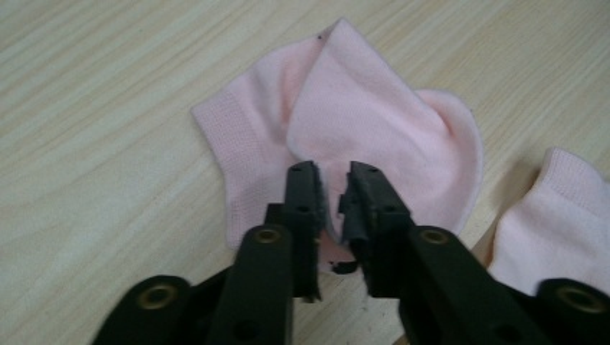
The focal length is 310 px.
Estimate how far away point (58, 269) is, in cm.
11.6
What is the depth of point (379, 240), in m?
0.075
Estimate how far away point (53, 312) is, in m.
0.113
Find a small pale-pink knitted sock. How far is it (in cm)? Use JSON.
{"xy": [551, 245], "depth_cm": 12.7}
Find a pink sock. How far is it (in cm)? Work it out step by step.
Pixel: (321, 97)
Edges: (208, 138), (472, 121)
Size in pixels = √((472 − 208)² + (138 − 121)²) = 265 px
Actual size ≈ 10.5 cm
Depth = focal length × actual size / size in pixels = 310 × 10.5 / 265 = 12.3 cm
